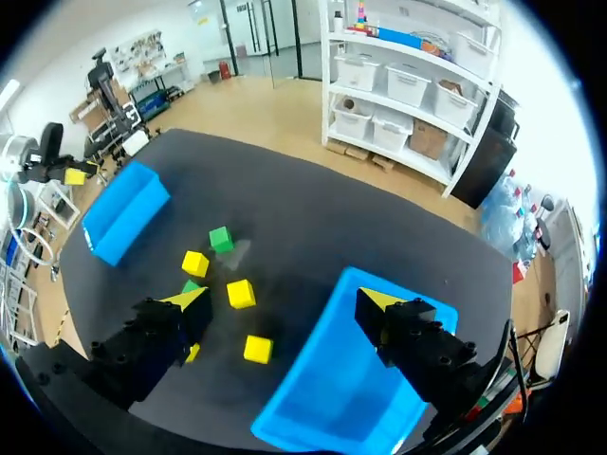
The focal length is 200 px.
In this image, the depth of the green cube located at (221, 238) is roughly 30 cm.
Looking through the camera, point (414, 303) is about 8 cm away.
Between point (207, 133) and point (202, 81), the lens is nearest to point (207, 133).
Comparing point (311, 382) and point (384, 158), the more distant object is point (384, 158).
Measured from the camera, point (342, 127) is 137 cm away.
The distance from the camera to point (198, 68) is 326 cm.
